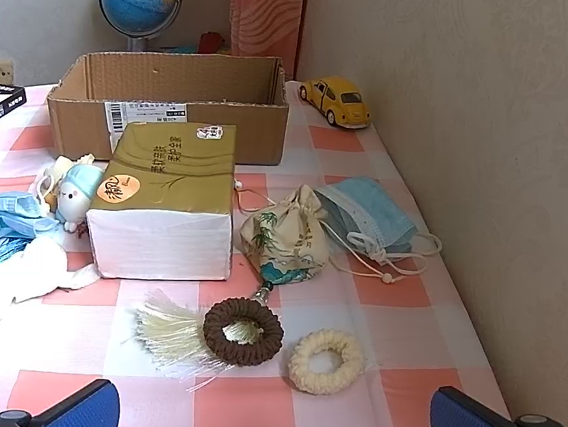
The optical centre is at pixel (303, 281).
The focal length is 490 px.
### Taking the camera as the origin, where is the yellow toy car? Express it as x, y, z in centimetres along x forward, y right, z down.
(53.3, 6.8, -20.4)

